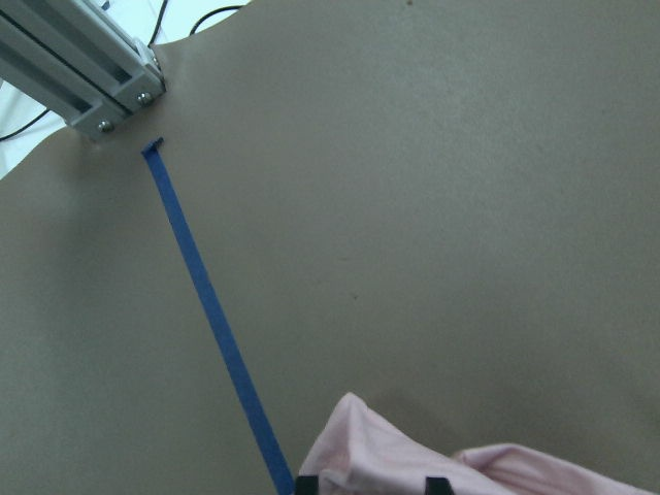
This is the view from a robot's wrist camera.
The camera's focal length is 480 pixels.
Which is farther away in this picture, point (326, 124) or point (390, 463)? Point (326, 124)
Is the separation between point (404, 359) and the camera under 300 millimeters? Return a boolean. True
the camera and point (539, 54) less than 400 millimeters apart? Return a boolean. True
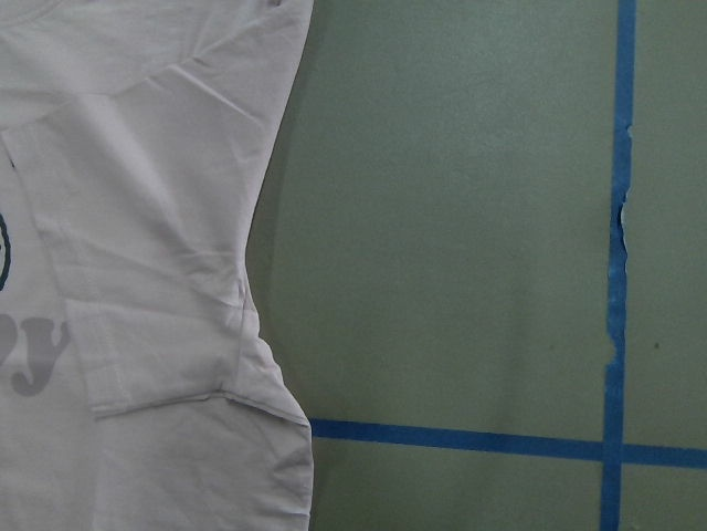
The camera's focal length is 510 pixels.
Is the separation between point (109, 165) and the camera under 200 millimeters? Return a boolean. False
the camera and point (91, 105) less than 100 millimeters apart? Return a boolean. False
